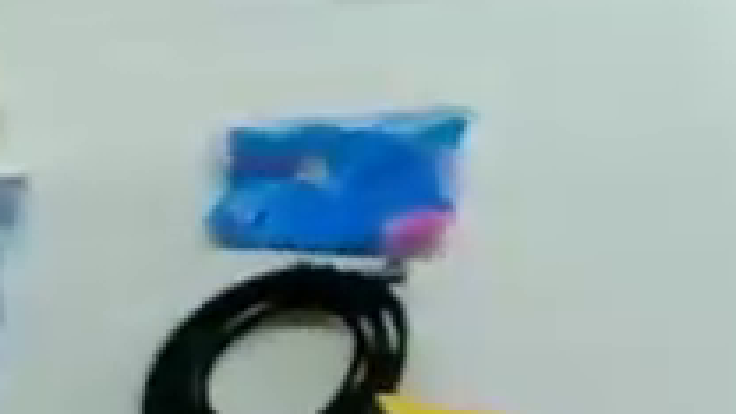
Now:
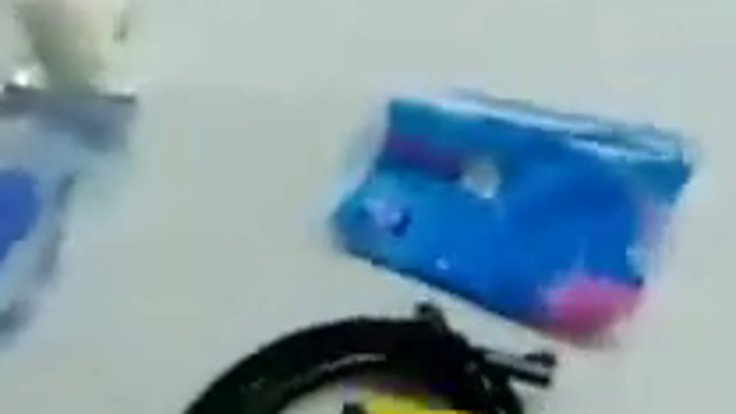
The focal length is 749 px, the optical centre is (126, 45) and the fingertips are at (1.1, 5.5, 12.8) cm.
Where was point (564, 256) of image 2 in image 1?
[388, 205]
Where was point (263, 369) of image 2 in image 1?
[196, 329]
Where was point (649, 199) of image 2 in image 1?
[441, 151]
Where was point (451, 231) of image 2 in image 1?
[299, 211]
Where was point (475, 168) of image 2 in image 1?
[306, 164]
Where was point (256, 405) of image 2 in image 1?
[200, 354]
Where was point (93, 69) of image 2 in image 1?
out of view
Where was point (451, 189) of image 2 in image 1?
[291, 183]
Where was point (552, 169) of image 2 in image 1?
[364, 151]
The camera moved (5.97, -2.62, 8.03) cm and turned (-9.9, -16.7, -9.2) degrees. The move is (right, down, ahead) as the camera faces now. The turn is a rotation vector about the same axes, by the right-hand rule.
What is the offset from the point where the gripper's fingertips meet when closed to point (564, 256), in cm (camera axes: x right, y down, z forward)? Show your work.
In image 1: (388, 205)
Lens distortion: too large to triangulate
Depth ≈ 22.4 cm
Right of the camera ≈ 15.4 cm
Down from the camera ≈ 7.4 cm
From the fingertips = (right, down, depth) - fingertips = (15.4, 7.4, 22.4) - (1.1, 5.5, 12.8) = (14.3, 1.9, 9.6) cm
Between the fingers? no
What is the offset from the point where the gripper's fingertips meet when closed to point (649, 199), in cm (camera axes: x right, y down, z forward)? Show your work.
In image 1: (441, 151)
Lens distortion: too large to triangulate
Depth ≈ 21.2 cm
Right of the camera ≈ 18.3 cm
Down from the camera ≈ 5.4 cm
From the fingertips = (right, down, depth) - fingertips = (18.3, 5.4, 21.2) - (1.1, 5.5, 12.8) = (17.2, -0.1, 8.4) cm
Between the fingers? no
